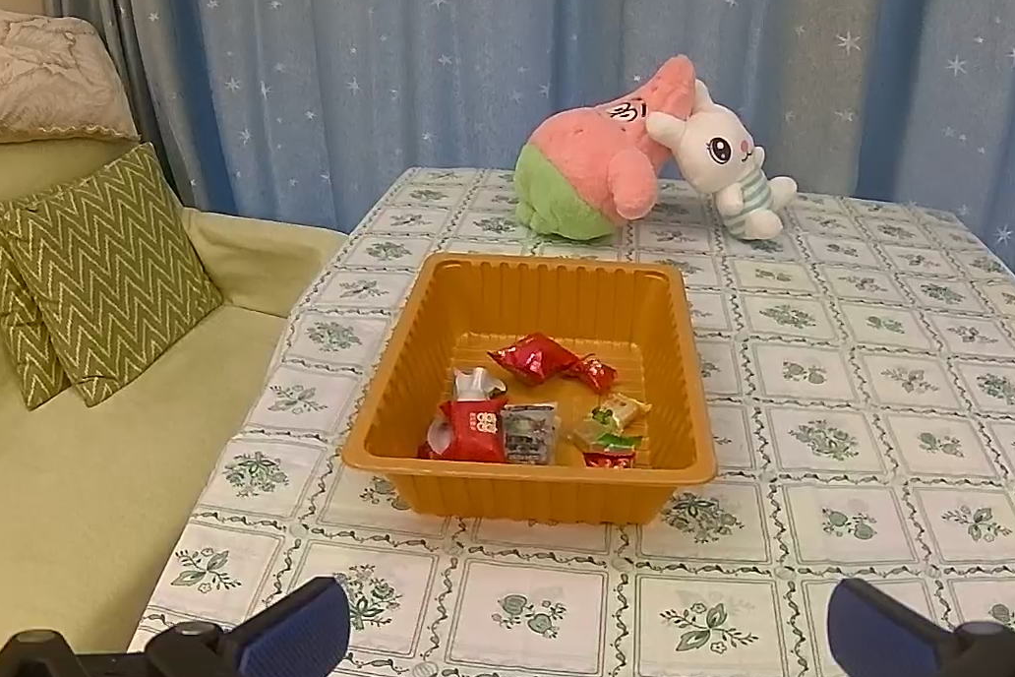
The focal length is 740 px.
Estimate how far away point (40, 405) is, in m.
1.02
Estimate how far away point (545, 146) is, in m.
0.75
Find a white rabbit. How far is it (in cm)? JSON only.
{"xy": [710, 145], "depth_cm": 74.8}
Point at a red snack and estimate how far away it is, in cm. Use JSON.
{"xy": [530, 358], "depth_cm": 55.7}
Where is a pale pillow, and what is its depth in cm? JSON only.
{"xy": [11, 74], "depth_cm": 91.6}
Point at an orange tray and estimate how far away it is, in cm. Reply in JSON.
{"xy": [470, 305], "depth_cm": 61.9}
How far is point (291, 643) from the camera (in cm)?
10.7
